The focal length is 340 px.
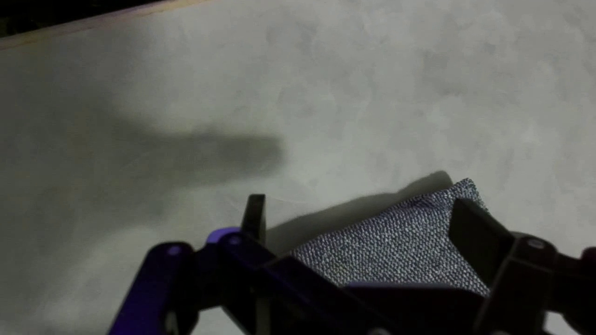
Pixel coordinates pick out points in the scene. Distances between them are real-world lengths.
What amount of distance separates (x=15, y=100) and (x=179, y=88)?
0.12 metres

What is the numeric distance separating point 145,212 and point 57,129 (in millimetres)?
90

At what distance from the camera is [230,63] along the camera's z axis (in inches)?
11.39

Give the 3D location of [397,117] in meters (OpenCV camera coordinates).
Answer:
(0.091, -0.048, 0.317)

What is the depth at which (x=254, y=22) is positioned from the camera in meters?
0.30

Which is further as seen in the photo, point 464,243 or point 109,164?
point 109,164

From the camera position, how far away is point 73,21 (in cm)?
26.9

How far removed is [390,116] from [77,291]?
0.962 ft

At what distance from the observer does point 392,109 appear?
0.32 m

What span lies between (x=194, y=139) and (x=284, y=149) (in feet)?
0.24

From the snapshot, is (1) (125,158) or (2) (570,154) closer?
(1) (125,158)

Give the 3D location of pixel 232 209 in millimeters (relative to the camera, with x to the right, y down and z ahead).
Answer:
(-55, 33, 281)

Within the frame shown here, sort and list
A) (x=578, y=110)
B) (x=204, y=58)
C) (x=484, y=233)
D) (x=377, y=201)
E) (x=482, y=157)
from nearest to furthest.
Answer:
(x=484, y=233), (x=204, y=58), (x=377, y=201), (x=482, y=157), (x=578, y=110)

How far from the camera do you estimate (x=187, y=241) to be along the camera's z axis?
27.3 centimetres

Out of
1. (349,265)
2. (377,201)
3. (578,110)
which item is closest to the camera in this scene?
(349,265)

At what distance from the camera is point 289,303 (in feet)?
0.27

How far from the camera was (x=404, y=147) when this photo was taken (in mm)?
316

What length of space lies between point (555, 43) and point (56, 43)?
1.534 feet

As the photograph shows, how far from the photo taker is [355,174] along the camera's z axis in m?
0.30

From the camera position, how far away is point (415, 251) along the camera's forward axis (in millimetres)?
260

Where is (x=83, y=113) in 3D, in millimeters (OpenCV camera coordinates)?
(-167, -43, 264)

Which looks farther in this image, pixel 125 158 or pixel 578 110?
pixel 578 110

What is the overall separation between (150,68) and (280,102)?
0.11 metres
